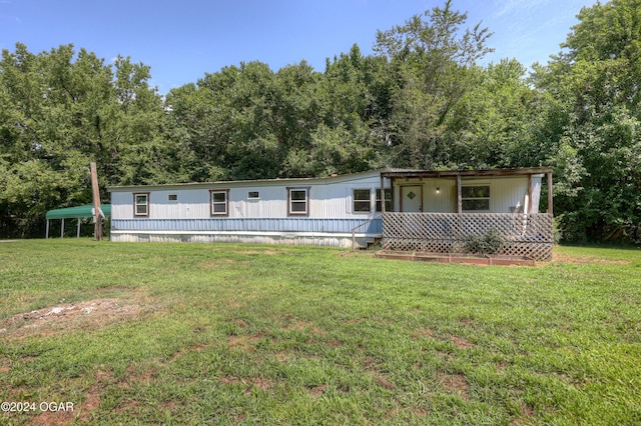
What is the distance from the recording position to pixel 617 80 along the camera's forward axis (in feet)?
41.7

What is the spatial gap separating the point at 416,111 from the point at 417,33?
5681 millimetres

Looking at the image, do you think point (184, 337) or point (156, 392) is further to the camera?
point (184, 337)

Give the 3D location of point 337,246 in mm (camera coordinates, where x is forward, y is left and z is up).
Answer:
(12055, -652, -1324)

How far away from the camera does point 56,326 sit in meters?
3.74

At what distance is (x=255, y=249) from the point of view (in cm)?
1109

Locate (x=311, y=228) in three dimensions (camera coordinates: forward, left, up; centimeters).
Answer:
(1249, 35, -63)

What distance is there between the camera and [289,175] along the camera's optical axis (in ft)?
62.6

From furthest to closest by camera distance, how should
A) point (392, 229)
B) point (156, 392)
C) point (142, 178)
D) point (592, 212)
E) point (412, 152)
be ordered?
1. point (142, 178)
2. point (412, 152)
3. point (592, 212)
4. point (392, 229)
5. point (156, 392)

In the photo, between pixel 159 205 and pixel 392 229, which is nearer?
pixel 392 229

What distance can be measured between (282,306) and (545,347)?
121 inches

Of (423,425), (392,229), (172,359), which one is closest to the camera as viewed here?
(423,425)

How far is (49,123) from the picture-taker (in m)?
20.4

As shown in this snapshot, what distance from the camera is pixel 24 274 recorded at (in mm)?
6691

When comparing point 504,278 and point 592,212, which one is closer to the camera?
point 504,278

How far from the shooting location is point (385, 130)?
1831cm

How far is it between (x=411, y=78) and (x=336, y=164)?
6185mm

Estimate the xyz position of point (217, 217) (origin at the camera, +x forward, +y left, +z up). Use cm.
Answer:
(1379, 463, -20)

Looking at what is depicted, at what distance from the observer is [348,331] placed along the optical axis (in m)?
3.47

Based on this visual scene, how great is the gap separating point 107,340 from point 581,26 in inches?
1054

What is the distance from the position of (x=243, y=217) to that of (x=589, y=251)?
1278 centimetres

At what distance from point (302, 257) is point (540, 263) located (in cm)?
628

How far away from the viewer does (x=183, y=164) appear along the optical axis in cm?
2130
